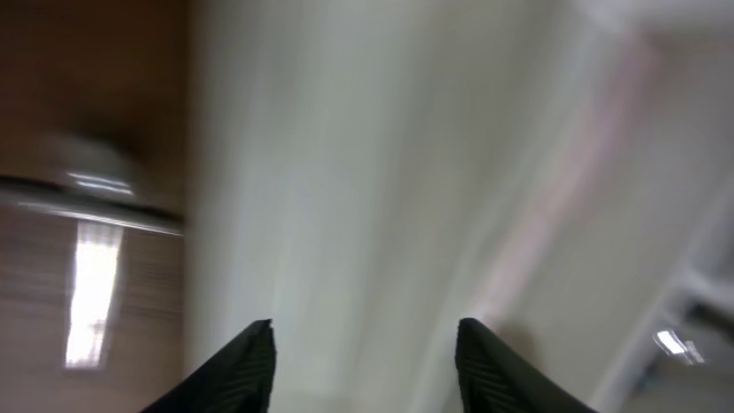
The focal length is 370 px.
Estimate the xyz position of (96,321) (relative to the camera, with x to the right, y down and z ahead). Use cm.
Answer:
(-14.0, 5.9, 19.0)

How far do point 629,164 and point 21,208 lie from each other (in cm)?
27.3

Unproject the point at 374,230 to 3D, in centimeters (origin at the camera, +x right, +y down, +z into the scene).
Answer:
(0.3, 1.1, 17.7)

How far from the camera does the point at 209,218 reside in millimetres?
170

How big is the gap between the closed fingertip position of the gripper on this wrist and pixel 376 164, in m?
0.087

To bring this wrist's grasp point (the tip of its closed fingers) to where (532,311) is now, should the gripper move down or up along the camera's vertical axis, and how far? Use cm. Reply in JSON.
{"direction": "down", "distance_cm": 2.2}

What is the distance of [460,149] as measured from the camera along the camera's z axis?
0.537ft

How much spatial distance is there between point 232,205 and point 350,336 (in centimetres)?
9.4

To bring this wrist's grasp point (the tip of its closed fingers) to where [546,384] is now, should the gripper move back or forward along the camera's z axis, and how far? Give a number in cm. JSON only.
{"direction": "back", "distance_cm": 3.4}

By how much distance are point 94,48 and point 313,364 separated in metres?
0.179

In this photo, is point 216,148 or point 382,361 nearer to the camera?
point 216,148

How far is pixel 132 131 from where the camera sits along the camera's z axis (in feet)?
0.504

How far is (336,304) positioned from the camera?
19.3 centimetres

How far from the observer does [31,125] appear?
0.150m

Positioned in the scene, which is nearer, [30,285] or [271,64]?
[271,64]

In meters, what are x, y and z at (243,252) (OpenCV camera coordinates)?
(-0.060, 0.022, 0.178)

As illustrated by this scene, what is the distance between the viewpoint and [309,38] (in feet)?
0.471

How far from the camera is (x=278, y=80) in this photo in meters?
0.149

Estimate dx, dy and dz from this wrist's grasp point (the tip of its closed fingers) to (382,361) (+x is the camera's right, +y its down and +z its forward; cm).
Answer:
(0.9, 5.4, 11.5)

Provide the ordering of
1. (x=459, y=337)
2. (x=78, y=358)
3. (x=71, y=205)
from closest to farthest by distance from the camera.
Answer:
(x=459, y=337) → (x=71, y=205) → (x=78, y=358)

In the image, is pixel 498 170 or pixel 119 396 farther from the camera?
pixel 119 396

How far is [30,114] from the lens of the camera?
5.85 inches

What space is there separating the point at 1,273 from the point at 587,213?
0.280 m

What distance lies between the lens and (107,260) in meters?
0.176

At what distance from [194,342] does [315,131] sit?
13.2 centimetres

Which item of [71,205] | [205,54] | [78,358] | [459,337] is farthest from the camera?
[78,358]

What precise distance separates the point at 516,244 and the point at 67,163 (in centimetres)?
20.6
